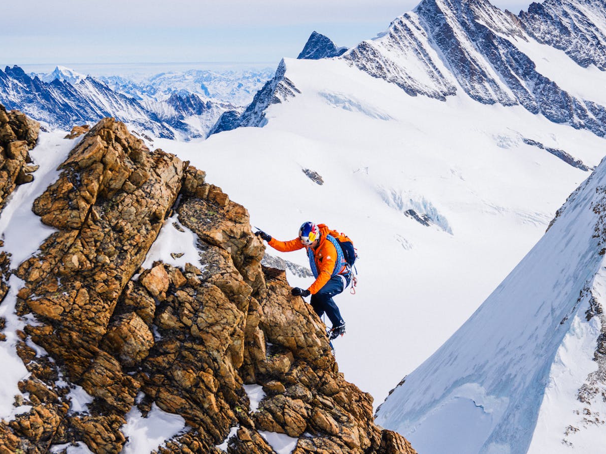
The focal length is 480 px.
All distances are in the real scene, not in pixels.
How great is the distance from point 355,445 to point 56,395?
6.60 meters

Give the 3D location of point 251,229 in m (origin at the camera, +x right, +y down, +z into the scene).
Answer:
(-1.36, 0.06, 12.86)

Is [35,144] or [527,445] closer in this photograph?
[35,144]

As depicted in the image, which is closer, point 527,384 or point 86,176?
point 86,176

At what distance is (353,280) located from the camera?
14.7 meters

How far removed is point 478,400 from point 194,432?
1551cm

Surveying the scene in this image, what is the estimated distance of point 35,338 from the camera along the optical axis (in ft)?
32.1

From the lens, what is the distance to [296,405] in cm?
1152

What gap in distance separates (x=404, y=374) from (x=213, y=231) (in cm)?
4529

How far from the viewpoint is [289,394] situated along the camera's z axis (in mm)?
11651

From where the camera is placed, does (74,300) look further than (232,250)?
No

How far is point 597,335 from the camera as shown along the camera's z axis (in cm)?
1866

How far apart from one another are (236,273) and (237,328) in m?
1.31

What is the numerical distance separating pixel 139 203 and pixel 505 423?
52.6ft

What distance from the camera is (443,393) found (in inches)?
989

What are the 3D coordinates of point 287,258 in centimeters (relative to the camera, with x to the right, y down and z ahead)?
(-207, 434, 6677)

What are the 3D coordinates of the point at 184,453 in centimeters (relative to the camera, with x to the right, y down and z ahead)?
(-246, 472, 1022)

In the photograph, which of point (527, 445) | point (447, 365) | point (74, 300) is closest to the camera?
point (74, 300)

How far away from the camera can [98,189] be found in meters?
11.0

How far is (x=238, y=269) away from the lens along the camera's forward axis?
1231 cm

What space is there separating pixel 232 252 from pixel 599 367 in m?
14.9

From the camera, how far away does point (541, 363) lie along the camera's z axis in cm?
1936

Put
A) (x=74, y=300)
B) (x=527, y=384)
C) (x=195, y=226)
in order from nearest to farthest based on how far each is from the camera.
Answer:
(x=74, y=300) → (x=195, y=226) → (x=527, y=384)
